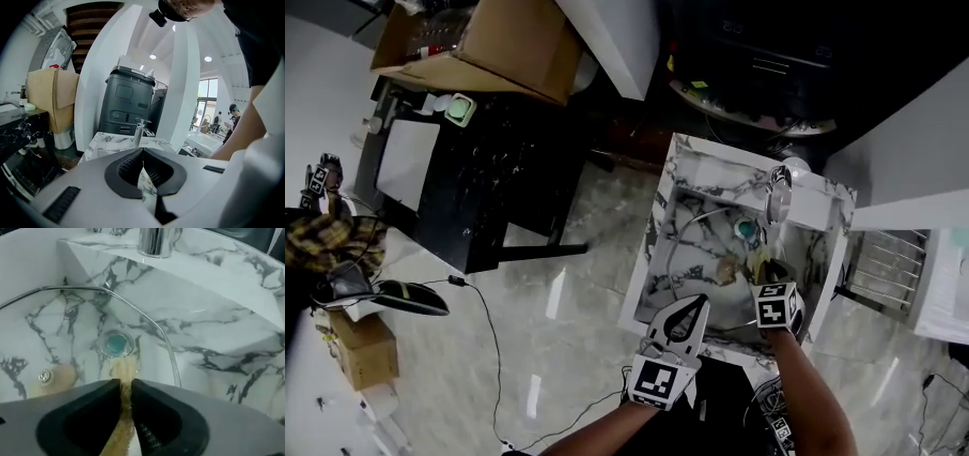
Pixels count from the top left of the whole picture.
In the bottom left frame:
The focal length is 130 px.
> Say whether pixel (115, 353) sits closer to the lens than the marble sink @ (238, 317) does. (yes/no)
No
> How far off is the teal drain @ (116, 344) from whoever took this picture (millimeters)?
About 221 millimeters
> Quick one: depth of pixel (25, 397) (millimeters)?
About 145 millimeters
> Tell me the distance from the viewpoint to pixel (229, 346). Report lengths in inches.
About 6.0 inches
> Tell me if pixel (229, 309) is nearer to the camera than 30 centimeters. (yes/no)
Yes
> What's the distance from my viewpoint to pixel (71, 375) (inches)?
About 6.8 inches
